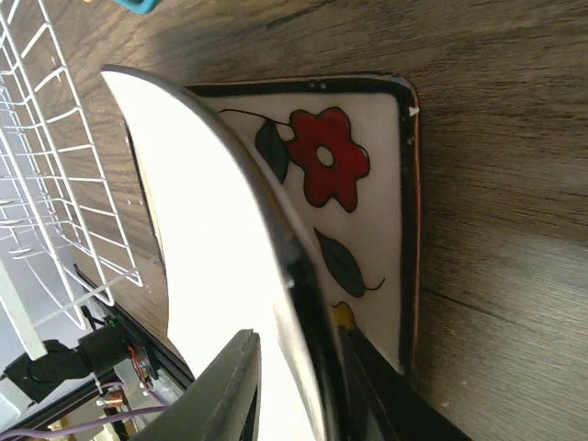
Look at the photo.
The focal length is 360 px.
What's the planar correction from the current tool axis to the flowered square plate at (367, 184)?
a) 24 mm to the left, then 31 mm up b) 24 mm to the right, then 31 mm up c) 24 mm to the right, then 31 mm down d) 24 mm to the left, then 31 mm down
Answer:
b)
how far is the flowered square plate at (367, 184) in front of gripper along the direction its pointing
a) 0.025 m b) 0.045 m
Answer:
b)
